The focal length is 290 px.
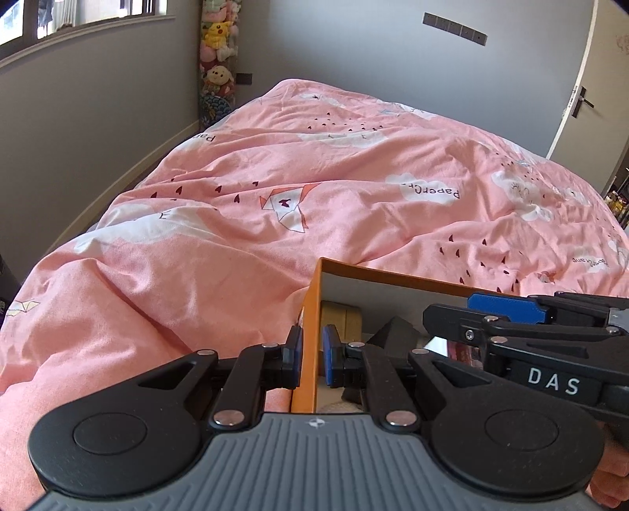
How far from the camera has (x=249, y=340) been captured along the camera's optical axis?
0.277 m

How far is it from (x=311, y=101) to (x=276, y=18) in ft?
4.025

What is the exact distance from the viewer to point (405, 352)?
0.846 ft

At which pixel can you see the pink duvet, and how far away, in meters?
[428, 192], 0.582 meters

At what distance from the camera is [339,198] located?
19.04 inches

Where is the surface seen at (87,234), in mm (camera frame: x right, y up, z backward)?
(-279, 34, -277)

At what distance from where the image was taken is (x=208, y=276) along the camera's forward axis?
0.930 ft

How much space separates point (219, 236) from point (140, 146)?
148.0 centimetres

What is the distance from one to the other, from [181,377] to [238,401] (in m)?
0.028

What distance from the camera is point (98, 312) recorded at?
203mm

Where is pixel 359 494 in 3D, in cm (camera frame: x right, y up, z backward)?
(0.8, -4.1, -4.0)

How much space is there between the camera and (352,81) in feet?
5.551

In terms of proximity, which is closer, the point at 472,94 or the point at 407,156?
the point at 407,156

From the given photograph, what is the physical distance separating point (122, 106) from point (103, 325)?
4.865ft

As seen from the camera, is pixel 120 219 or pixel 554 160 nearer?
pixel 120 219

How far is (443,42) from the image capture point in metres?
1.347

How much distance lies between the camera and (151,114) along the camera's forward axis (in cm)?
135.0

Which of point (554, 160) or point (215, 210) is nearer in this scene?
point (215, 210)
